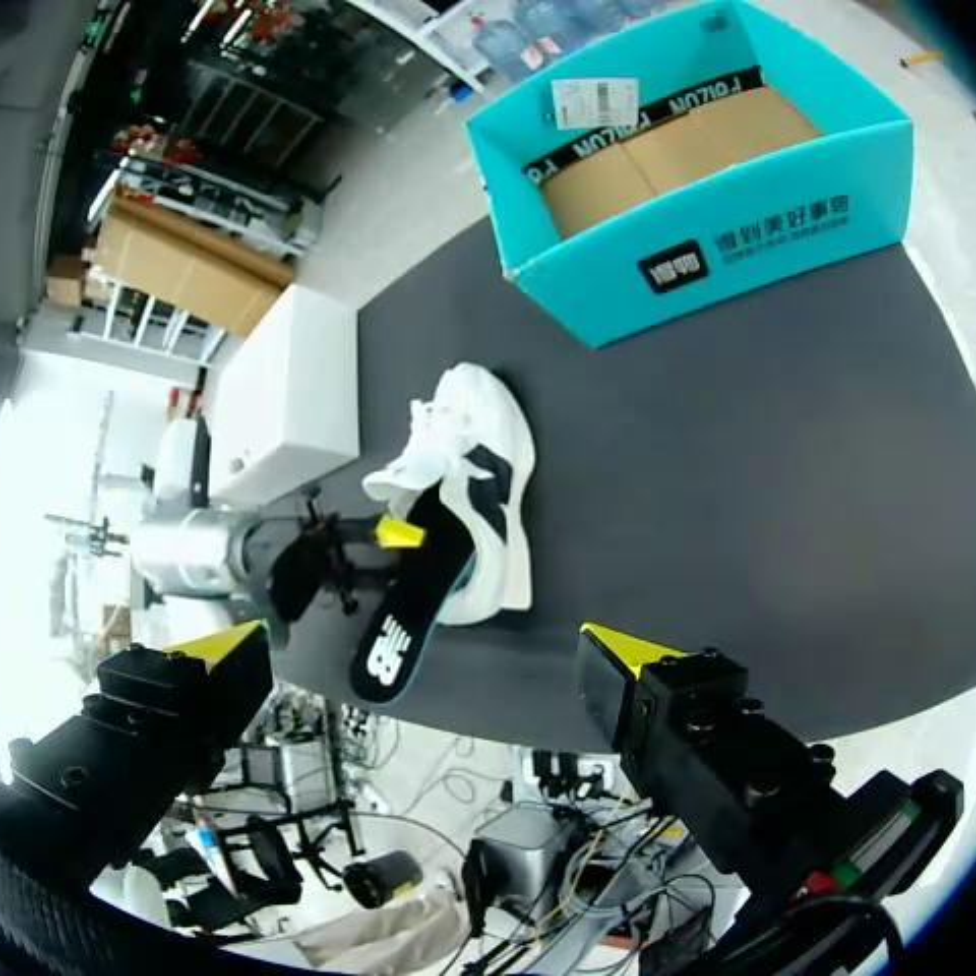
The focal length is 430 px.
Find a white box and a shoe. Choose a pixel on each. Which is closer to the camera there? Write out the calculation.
White box: pixel (285, 425), depth ≈ 60.1 cm
Shoe: pixel (470, 446), depth ≈ 43.9 cm
Comparison: 43.9 < 60.1
Answer: shoe
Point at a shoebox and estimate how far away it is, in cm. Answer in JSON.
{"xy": [696, 161], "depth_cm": 31.7}
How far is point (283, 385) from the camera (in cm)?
62.0
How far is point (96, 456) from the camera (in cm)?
324.4
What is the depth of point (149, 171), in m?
2.113
